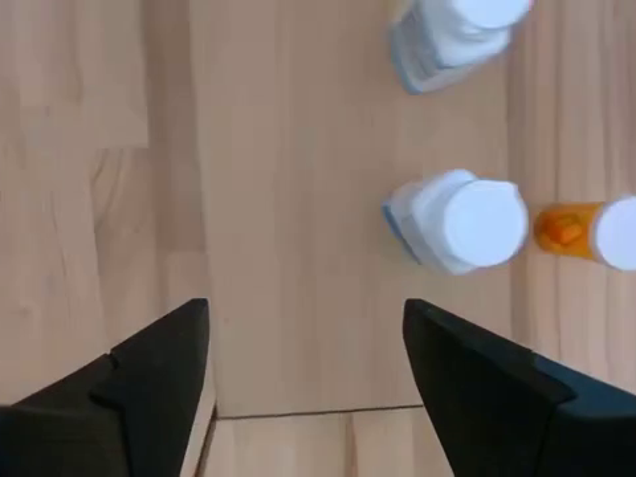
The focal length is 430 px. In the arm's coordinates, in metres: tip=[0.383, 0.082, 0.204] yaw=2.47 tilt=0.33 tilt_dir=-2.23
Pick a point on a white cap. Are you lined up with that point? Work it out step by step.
White cap: at (632, 232)
Where the gripper would land: (291, 262)
Error right in the picture ~ 0.207 m
Error up in the picture ~ 0.020 m
Picture right, in the arm's axes = (cos(yaw), sin(yaw)) = (cos(2.47), sin(2.47)) = (-0.783, 0.622)
Picture up, in the arm's axes = (-sin(yaw), cos(yaw)) = (-0.622, -0.783)
Move = error right * picture right + error up * picture up = 0.207 * (-0.783, 0.622) + 0.020 * (-0.622, -0.783) = (-0.175, 0.113) m
Target = tip + move = (0.383, 0.082) + (-0.175, 0.113) = (0.208, 0.195) m
Distance to move = sqrt((-0.175)**2 + 0.113**2) = 0.208 m
Lined up (within 0.02 m)? 0.208 >= 0.02, so no
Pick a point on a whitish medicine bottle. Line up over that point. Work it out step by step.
Whitish medicine bottle: at (449, 33)
Where the gripper would land: (291, 262)
Error right in the picture ~ 0.071 m
Error up in the picture ~ 0.114 m
Picture right, in the arm's axes = (cos(yaw), sin(yaw)) = (cos(2.47), sin(2.47)) = (-0.783, 0.622)
Picture up, in the arm's axes = (-sin(yaw), cos(yaw)) = (-0.622, -0.783)
Move = error right * picture right + error up * picture up = 0.071 * (-0.783, 0.622) + 0.114 * (-0.622, -0.783) = (-0.127, -0.045) m
Target = tip + move = (0.383, 0.082) + (-0.127, -0.045) = (0.256, 0.037) m
Distance to move = sqrt((-0.127)**2 + (-0.045)**2) = 0.135 m
Lined up before the move (within 0.02 m)? 0.135 >= 0.02, so no
